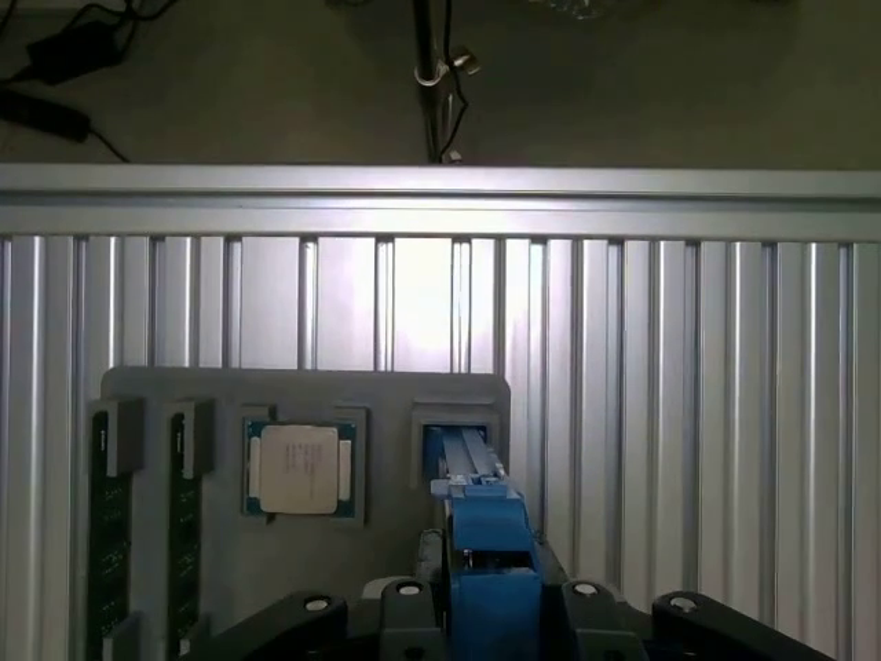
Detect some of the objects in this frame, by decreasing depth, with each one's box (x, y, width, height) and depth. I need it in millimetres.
- black power adapter: [0, 88, 92, 55], 1120 mm
- black power adapter: [26, 21, 98, 64], 1119 mm
- metal stand pole: [413, 0, 32, 164], 448 mm
- gray plastic tray: [102, 368, 407, 292], 268 mm
- green RAM stick: [168, 413, 33, 245], 255 mm
- green RAM stick: [87, 412, 45, 249], 254 mm

